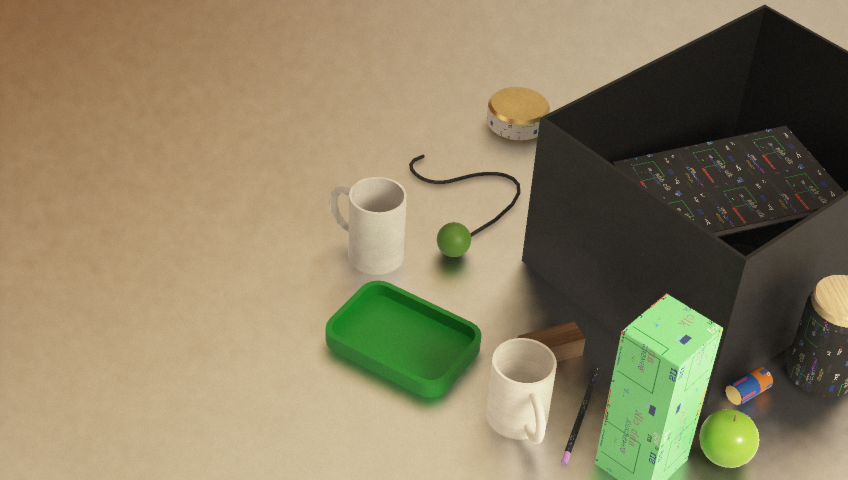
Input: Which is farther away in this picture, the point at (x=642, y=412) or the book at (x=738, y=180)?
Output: the book at (x=738, y=180)
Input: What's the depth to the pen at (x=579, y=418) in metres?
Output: about 1.52 m
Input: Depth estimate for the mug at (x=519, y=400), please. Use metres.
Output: about 1.46 m
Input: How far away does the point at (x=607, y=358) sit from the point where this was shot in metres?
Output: about 1.60 m
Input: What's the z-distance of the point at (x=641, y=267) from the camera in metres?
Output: about 1.54 m
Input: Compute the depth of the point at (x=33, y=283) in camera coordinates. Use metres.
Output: about 1.65 m
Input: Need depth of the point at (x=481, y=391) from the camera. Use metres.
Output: about 1.56 m
